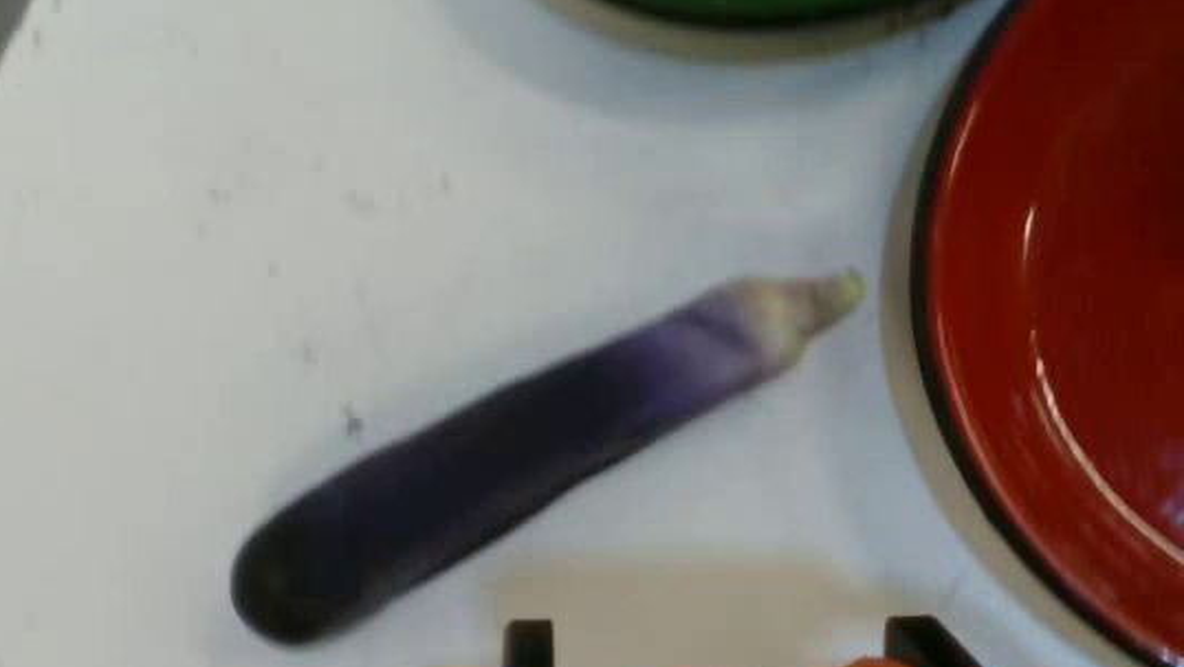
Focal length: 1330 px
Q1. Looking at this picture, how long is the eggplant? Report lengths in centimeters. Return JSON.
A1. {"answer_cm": 19.1}

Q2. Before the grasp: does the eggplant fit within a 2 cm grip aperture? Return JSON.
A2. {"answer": false}

